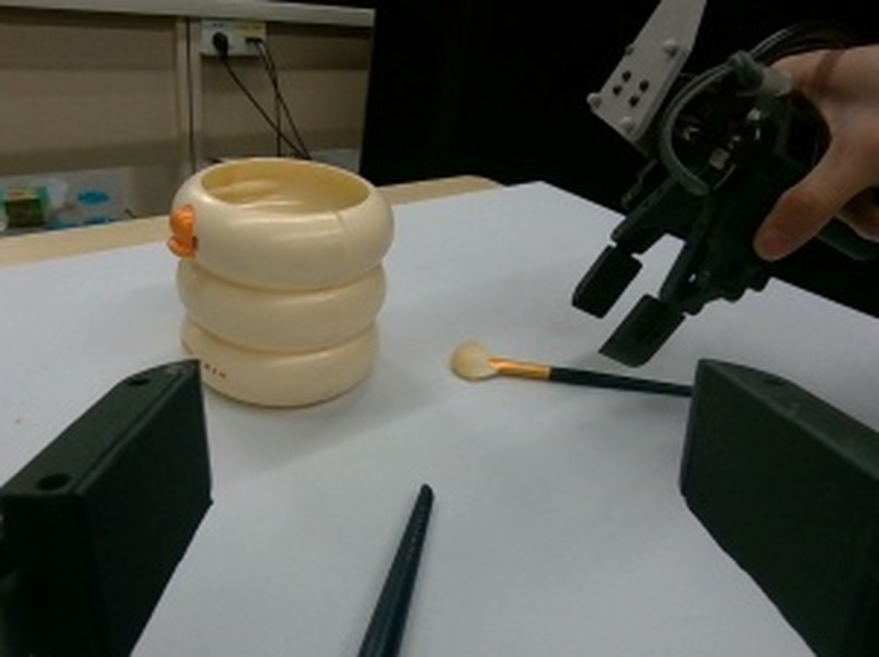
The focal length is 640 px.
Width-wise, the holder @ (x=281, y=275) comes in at 9.7 cm.
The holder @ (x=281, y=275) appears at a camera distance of 26.8 cm.
